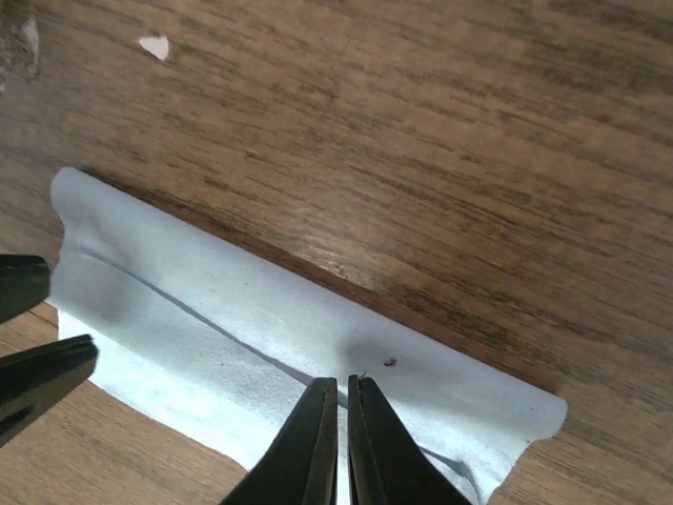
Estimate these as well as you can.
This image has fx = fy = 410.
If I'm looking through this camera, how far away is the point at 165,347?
11.7 cm
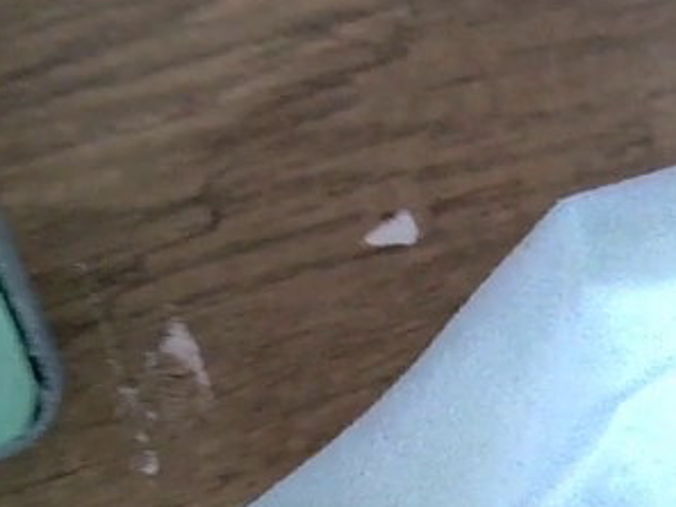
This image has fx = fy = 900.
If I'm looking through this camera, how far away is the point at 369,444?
8.8 cm
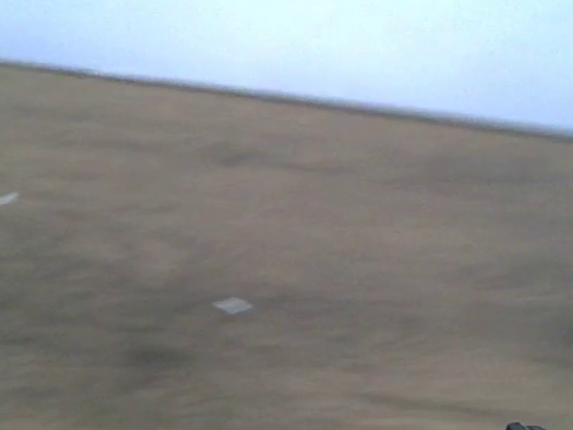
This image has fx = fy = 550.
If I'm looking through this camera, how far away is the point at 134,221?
39.2 cm
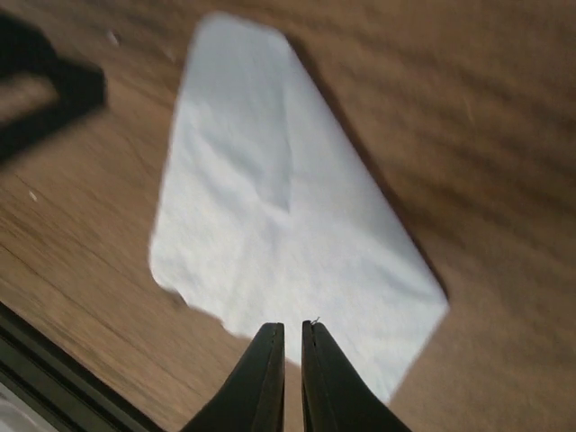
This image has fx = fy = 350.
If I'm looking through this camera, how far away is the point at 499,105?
11.9 cm
